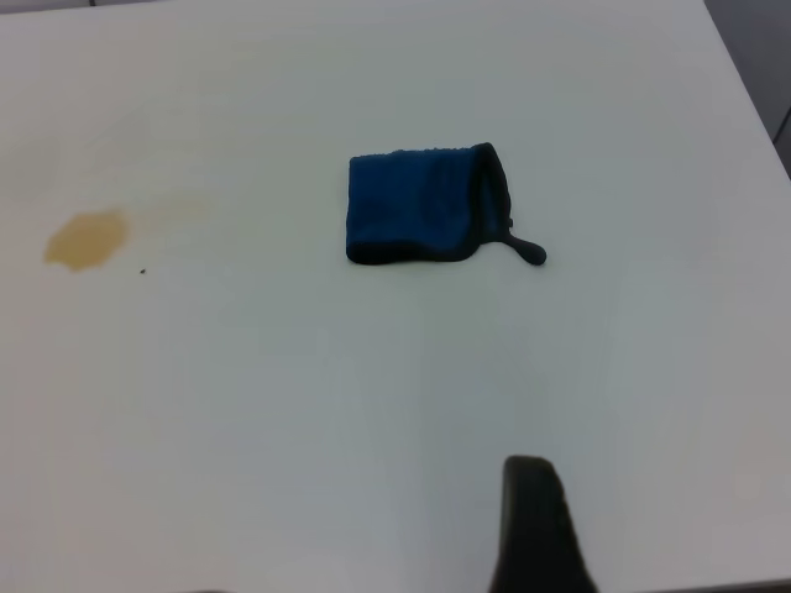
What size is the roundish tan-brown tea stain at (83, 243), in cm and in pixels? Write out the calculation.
True span: about 6.0 cm
Endpoints: (64, 263), (118, 210)
Span in pixels = sqrt((118 - 64)^2 + (263 - 210)^2) = 76 px
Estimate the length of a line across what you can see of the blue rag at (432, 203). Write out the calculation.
True span: about 12.4 cm
Endpoints: (349, 203), (509, 204)
Span in pixels = sqrt((509 - 349)^2 + (204 - 203)^2) = 160 px
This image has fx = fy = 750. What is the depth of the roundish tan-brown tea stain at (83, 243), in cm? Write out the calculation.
Distance = focal length * true span / span in pixels = 750 * 6.0 / 76 = 59.2 cm
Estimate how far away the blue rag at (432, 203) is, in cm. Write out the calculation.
Distance = focal length * true span / span in pixels = 750 * 12.4 / 160 = 58.1 cm
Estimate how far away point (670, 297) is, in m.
0.534
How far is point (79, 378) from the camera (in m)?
0.530
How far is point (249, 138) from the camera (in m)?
0.650
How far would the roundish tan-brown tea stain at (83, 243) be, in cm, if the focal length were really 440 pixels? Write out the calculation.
Distance = focal length * true span / span in pixels = 440 * 6.0 / 76 = 34.7 cm
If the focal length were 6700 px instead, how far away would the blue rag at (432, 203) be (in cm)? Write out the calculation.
Distance = focal length * true span / span in pixels = 6700 * 12.4 / 160 = 519.2 cm
